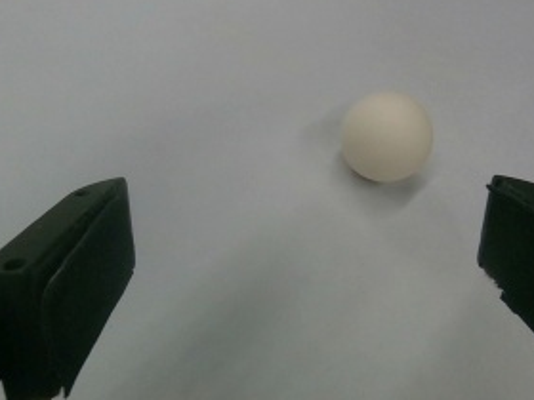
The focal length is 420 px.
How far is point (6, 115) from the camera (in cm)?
19.4
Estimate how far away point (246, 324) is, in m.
0.148
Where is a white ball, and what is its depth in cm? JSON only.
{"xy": [388, 141], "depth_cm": 16.9}
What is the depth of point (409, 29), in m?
0.278
